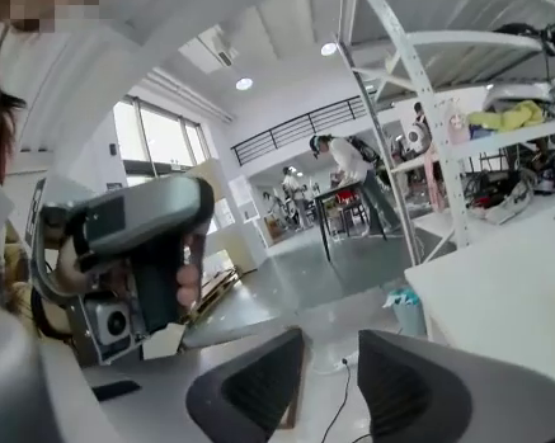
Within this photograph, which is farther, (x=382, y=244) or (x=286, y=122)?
(x=286, y=122)

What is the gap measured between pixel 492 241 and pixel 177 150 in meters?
6.239

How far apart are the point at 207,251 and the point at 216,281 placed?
79.2 cm

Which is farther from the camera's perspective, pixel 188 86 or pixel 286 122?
pixel 286 122

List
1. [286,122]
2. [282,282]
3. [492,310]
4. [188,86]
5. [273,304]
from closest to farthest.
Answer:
[492,310] → [273,304] → [282,282] → [188,86] → [286,122]

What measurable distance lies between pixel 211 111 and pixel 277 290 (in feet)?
22.090

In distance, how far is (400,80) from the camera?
1.772 feet

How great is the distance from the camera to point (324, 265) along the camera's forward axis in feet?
6.556

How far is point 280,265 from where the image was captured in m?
2.743

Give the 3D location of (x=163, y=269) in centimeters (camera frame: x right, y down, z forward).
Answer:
(-8.7, 3.4, 13.8)

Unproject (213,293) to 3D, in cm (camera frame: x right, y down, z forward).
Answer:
(-84.9, 91.4, 241.8)

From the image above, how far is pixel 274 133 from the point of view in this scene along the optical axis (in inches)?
272.30

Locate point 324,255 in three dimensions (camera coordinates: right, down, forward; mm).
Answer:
(578, 429, 2311)

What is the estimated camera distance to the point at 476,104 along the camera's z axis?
203.7 cm

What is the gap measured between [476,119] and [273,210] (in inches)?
259.19

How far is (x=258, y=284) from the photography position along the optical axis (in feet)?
7.627

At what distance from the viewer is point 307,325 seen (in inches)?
51.76

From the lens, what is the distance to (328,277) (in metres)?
1.673

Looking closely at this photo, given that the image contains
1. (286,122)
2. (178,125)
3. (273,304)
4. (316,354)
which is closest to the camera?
(316,354)

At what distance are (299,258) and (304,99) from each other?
6.119 metres

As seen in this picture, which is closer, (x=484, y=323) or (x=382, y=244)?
(x=484, y=323)

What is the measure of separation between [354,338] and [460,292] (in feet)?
3.850

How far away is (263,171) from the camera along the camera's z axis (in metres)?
7.485
